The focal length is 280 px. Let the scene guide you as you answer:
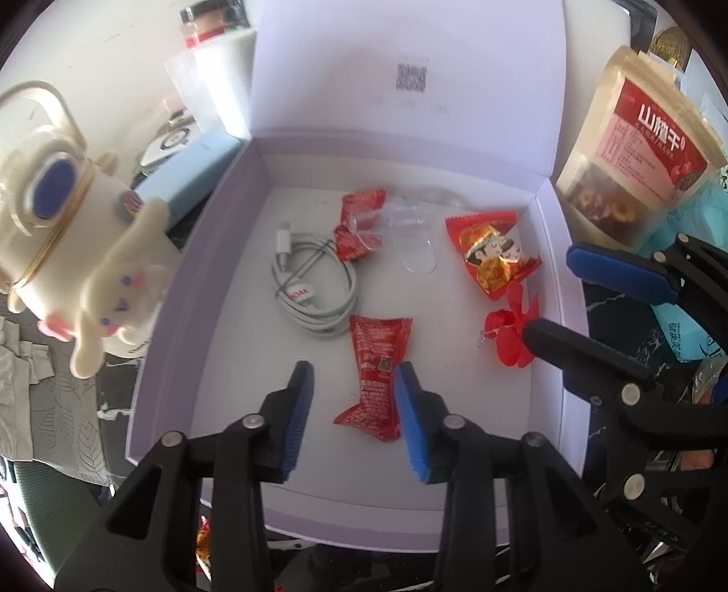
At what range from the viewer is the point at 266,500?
12.7 cm

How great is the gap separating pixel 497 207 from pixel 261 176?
0.186 metres

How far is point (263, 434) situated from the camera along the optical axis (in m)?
0.071

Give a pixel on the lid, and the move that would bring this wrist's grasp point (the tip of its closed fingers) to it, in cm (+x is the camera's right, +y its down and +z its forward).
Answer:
[409,68], offset (3.5, -17.7, 0.3)

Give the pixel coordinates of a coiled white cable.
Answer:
(314, 291)

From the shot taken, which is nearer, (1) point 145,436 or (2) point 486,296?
(1) point 145,436

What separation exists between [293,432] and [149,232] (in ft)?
0.354

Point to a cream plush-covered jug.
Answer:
[73,246]

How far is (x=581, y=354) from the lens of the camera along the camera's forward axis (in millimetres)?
66

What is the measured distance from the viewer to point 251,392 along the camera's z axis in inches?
6.06

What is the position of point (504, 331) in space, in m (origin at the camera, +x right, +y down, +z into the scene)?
(0.083, 0.021, 0.138)

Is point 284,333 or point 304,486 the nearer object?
point 304,486

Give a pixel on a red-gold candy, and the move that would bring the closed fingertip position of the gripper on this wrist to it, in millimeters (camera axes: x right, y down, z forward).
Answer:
[491,255], offset (87, -58, 31)

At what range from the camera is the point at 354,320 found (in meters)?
0.164

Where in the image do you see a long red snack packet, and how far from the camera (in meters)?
(377, 369), 0.149 meters

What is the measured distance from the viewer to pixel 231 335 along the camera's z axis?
16.8cm

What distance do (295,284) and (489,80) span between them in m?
0.185

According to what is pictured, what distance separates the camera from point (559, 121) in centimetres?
12.8

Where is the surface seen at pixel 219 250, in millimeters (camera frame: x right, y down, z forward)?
(-87, -27, 163)

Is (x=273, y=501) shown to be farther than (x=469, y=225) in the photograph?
No

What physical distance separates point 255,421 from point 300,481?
0.091m

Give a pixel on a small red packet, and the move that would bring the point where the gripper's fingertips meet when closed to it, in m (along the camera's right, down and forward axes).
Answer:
[359,223], offset (0.003, -0.079, 0.044)

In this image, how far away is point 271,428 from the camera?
0.074 metres
